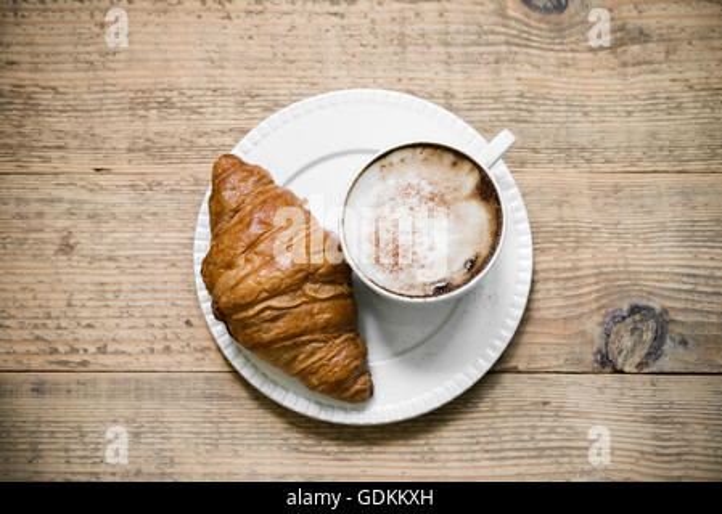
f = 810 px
What's the camera depth reading for the coffee cup seen at [425, 220]? Answer in a sentence. Answer: The coffee cup seen at [425, 220] sits 45.2 cm from the camera.
how far away is the white ceramic cup seen at [484, 166] from the camera in this shot
Answer in a sentence. Answer: From the look of it, the white ceramic cup seen at [484, 166] is 44.2 cm from the camera.
Let me check the distance from the croissant seen at [282, 283] to the white ceramic cup seen at [484, 166]. Answer in a sentence. Answer: From the croissant seen at [282, 283] to the white ceramic cup seen at [484, 166] it is 12.9 cm.
I'd like the distance from the camera to the white plate. Answer in a sentence. Answer: The z-distance from the camera to the white plate is 48.6 cm.
How far away from the viewer does the croissant sit? Answer in a sentence. Answer: From the viewpoint of this photo, the croissant is 44.6 cm away.
Give me the depth of the plate rim. Answer in a sentence. Answer: The depth at the plate rim is 48.1 cm.
What distance is pixel [325, 309] from the camera at? Answer in a sentence. Answer: From the look of it, pixel [325, 309] is 45.6 cm from the camera.
